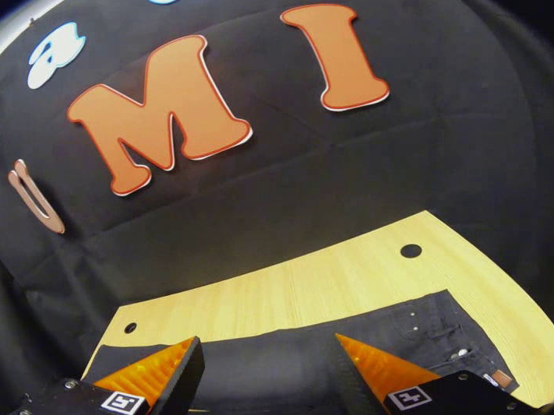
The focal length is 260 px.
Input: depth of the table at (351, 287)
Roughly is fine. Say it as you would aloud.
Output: Nineteen inches.
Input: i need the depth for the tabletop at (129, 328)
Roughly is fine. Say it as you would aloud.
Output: Twenty-three inches.
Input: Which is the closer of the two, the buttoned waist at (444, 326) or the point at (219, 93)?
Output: The buttoned waist at (444, 326).
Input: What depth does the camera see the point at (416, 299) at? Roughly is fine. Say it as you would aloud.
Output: Fifteen inches.
